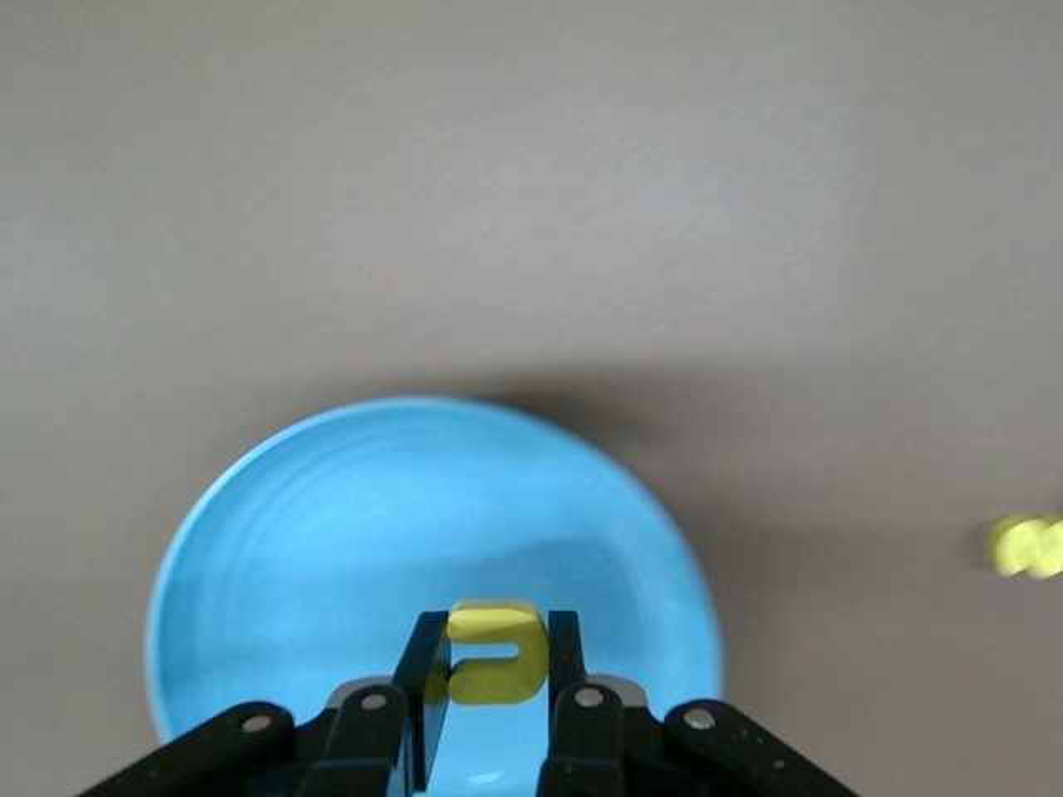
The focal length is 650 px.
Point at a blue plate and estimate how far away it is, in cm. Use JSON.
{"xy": [389, 510], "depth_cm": 23.5}
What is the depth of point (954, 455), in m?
0.228
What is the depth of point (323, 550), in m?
0.238
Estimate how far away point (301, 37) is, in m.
0.217
